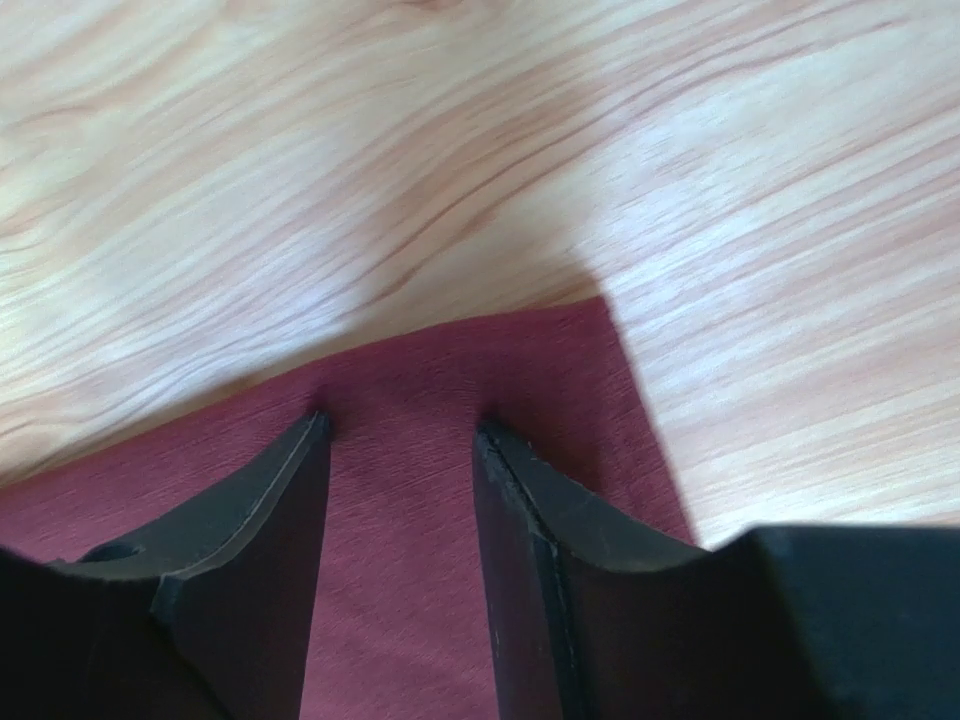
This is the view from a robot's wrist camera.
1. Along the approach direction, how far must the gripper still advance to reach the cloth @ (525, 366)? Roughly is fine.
Approx. 0.01 m
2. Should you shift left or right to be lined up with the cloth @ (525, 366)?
Right
